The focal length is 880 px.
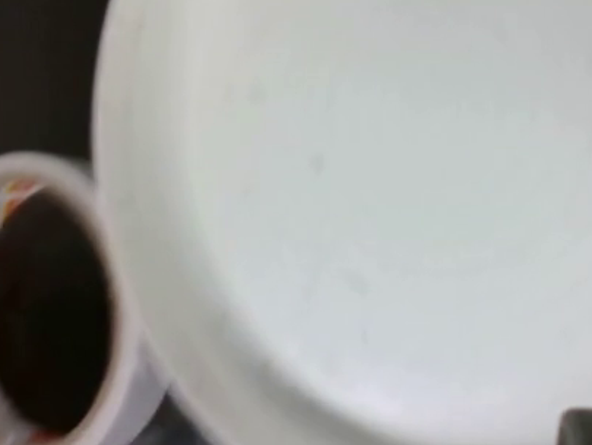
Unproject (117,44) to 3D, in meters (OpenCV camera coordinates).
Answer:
(-0.051, -0.051, 0.258)

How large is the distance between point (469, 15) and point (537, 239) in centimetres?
5.7

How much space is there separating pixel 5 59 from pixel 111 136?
0.225 ft

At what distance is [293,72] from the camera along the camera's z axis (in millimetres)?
240

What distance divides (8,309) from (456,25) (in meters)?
0.17

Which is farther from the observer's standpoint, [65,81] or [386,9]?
[65,81]

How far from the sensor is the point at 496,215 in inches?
8.24

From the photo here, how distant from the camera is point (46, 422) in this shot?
0.936 ft

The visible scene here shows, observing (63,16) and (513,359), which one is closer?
(513,359)

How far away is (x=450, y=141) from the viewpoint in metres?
0.22

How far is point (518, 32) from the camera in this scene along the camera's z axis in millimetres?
209

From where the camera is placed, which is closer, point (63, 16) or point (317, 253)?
point (317, 253)

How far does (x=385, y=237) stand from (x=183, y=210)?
0.212 ft

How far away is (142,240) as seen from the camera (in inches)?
10.02

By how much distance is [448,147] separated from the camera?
0.710 ft

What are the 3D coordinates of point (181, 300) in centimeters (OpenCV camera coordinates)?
(-3.1, 2.2, 24.8)

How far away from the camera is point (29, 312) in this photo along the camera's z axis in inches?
11.41

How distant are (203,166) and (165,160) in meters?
0.01

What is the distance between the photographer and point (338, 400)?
9.01 inches

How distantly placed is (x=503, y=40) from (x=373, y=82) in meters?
0.04

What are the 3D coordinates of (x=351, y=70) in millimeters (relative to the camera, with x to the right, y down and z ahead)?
(14, -39, 231)
